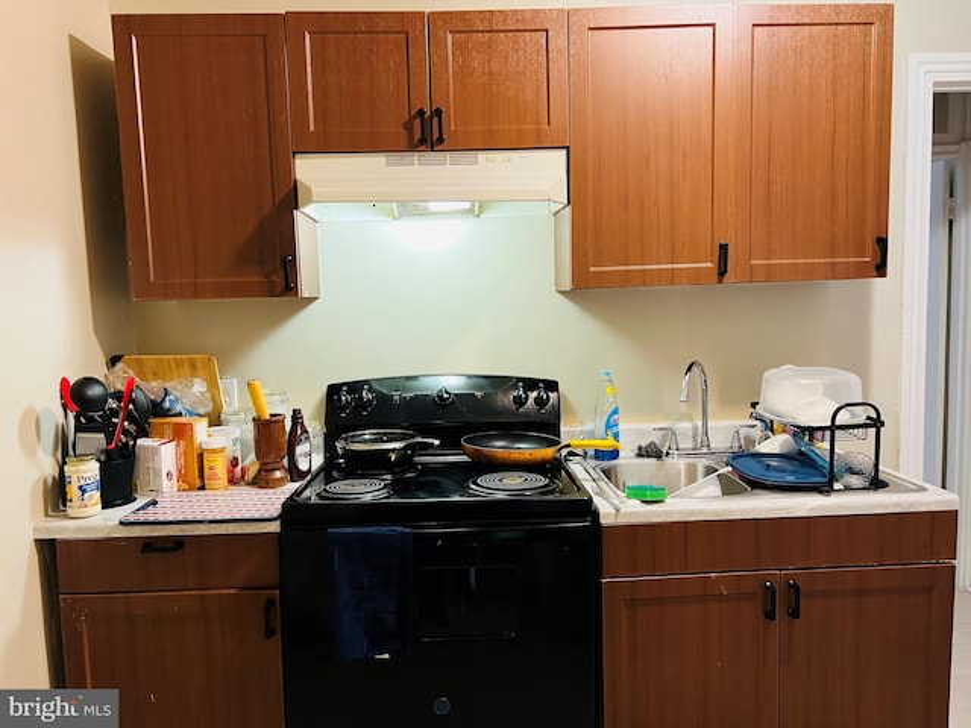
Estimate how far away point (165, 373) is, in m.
2.150
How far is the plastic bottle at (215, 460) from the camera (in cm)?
195.8
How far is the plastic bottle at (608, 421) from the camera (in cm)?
227.7
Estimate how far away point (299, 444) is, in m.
2.021
